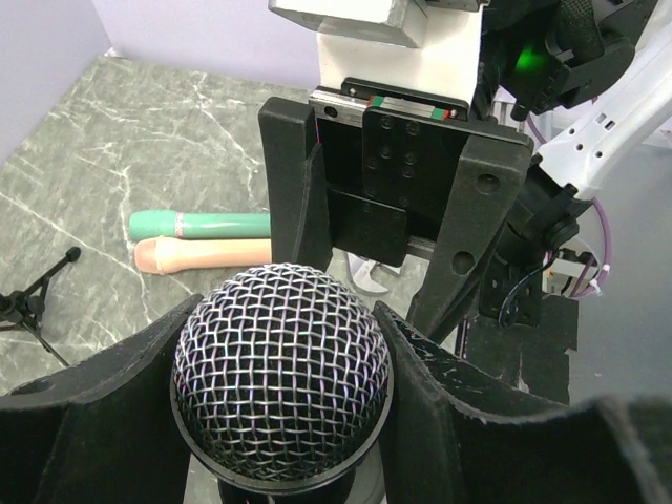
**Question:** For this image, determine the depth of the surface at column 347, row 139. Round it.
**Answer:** ~18 centimeters

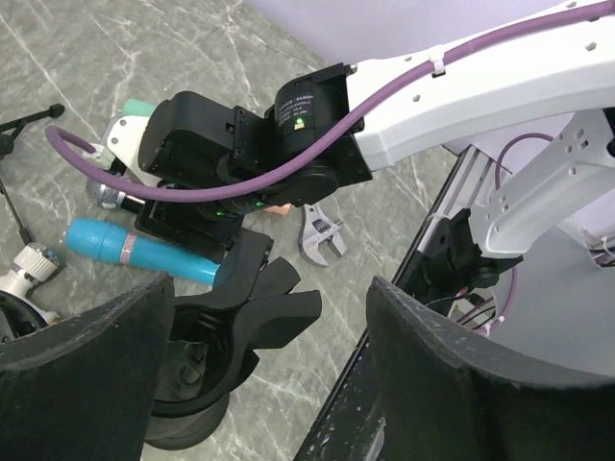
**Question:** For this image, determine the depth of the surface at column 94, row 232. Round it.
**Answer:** ~44 centimeters

